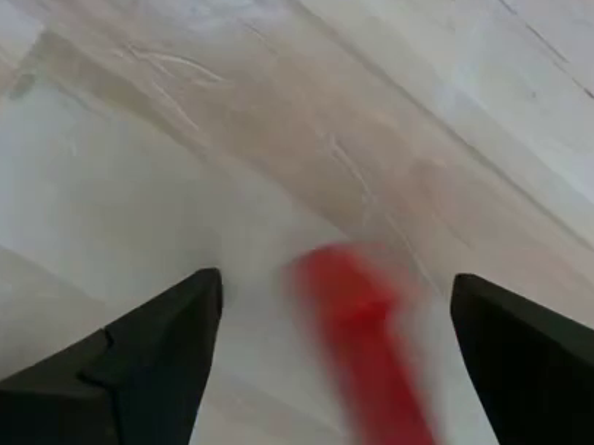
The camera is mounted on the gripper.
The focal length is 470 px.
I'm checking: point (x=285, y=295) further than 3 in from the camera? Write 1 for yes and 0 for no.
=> 1
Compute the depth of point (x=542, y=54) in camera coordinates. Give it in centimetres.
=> 11.5
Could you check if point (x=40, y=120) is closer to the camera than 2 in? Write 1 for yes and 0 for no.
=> 0
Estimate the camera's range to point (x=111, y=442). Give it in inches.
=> 2.3
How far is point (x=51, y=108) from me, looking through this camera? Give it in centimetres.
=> 9.4
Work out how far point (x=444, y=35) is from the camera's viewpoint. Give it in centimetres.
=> 10.9
